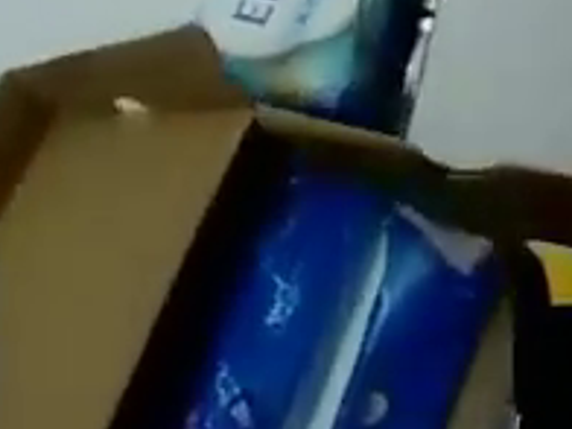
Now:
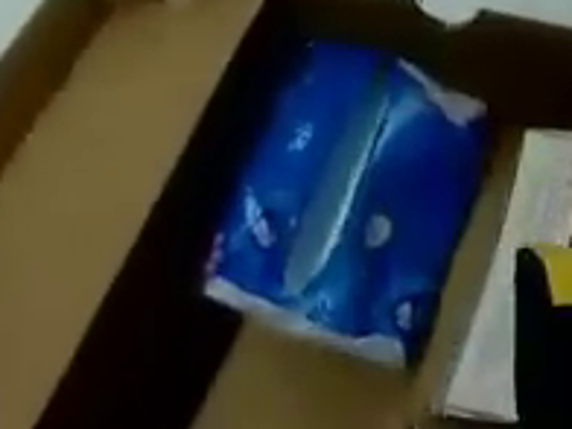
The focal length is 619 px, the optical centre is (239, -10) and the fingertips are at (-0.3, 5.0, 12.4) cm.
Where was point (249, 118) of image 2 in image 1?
[224, 271]
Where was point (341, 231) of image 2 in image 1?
[334, 417]
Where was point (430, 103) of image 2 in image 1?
[432, 254]
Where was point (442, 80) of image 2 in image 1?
[444, 222]
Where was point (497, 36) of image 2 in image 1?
[512, 182]
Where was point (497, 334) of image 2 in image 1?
out of view
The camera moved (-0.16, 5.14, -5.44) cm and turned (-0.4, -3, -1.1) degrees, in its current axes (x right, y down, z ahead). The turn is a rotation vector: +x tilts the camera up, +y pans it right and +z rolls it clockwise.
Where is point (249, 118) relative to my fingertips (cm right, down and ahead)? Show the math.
Same point in image 1: (224, 271)
Lens distortion: too large to triangulate
Depth by eye ~ 26.9 cm
Right of the camera = (x - centre x) * depth / focal length = (249 - 239) * 26.9 / 619 = 0.4 cm
Down from the camera = (y - centre y) * depth / focal length = (118 - (-10)) * 26.9 / 619 = 5.6 cm
Offset = (right, down, depth) - fingertips = (0.4, 5.6, 26.9) - (-0.3, 5.0, 12.4) = (0.7, 0.6, 14.5) cm
Between the fingers? no
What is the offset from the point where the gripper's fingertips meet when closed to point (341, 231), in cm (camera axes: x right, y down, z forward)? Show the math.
Same point in image 1: (334, 417)
Lens distortion: too large to triangulate
Depth by eye ~ 22.5 cm
Right of the camera ~ 4.0 cm
Down from the camera ~ 9.4 cm
Offset = (right, down, depth) - fingertips = (4.0, 9.4, 22.5) - (-0.3, 5.0, 12.4) = (4.3, 4.4, 10.1) cm
Between the fingers? no
